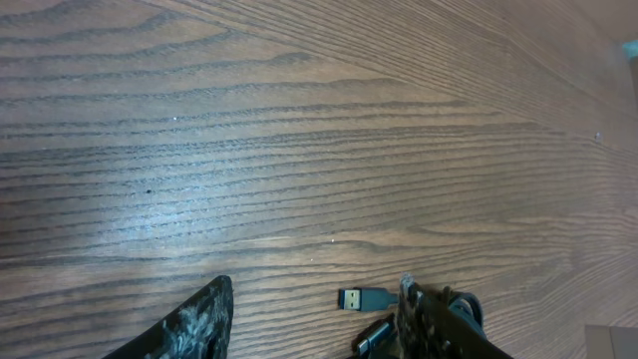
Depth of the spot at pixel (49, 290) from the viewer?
0.126 m from the camera.

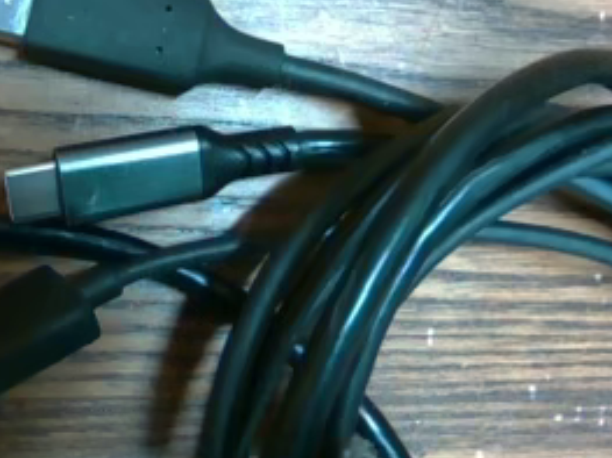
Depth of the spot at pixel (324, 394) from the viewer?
0.084 m from the camera.

